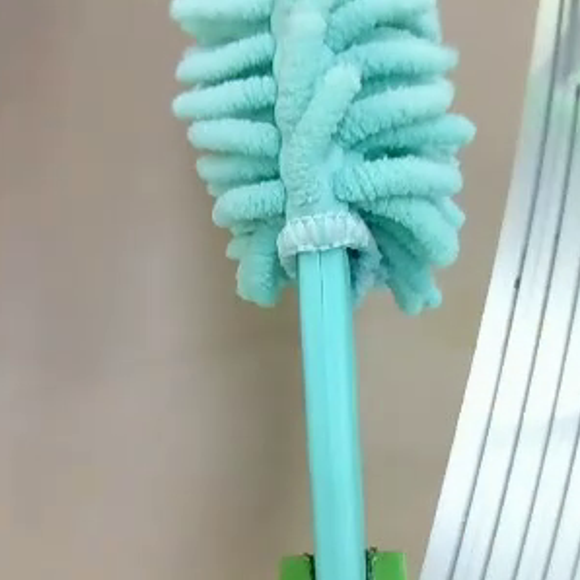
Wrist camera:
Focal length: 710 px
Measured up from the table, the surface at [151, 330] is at 0.146m.
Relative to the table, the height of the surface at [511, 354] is 0.000m.
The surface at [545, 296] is 0.000m above the table.
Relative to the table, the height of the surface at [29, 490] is 0.145m.
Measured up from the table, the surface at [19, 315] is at 0.148m.
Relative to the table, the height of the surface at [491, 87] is 0.147m.
